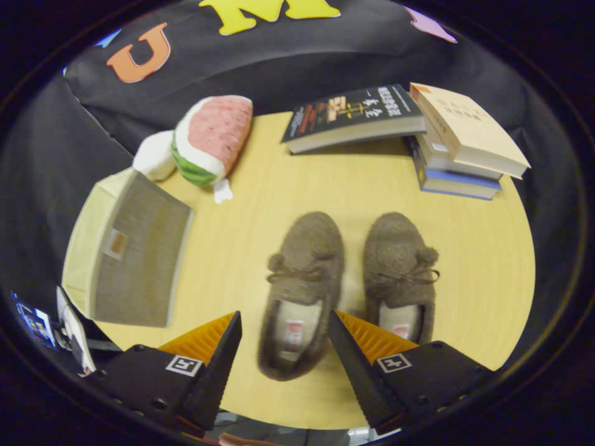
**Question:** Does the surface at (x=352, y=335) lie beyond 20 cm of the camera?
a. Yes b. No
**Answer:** b

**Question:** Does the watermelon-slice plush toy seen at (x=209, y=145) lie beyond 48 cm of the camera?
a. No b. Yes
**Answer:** a

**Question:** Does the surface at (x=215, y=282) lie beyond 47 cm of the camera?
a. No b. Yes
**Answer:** a

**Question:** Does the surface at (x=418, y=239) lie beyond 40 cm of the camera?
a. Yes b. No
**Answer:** b

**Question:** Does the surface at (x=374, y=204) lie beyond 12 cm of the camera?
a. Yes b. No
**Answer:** a

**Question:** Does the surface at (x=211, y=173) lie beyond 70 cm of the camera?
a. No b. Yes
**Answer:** a

